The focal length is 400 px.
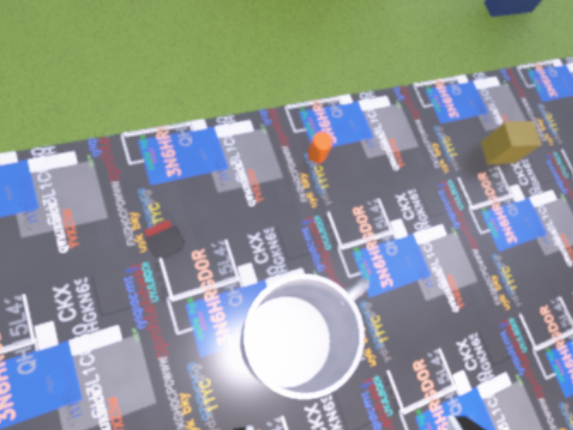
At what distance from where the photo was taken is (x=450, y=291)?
429 millimetres

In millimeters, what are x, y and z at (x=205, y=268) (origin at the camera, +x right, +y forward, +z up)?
(-78, 400, -56)

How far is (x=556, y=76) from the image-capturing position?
1.889ft

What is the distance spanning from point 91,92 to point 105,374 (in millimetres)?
1107

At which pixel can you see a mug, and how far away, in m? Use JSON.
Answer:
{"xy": [304, 336], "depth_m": 0.385}

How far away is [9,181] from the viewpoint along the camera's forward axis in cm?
40.5

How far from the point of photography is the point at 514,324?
42.6 cm

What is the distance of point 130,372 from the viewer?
358 millimetres

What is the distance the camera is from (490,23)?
1.652 meters

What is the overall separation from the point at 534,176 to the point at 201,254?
43.7 cm

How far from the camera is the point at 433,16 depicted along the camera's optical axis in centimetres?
160.9

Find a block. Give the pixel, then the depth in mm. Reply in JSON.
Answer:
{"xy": [510, 143], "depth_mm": 458}

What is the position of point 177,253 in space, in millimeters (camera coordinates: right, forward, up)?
(-105, 402, -40)

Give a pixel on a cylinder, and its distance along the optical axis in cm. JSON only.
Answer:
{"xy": [319, 147], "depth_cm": 43.0}

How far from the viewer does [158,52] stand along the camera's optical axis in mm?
1345

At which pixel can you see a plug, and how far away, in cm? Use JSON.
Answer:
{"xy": [164, 240], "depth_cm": 39.8}
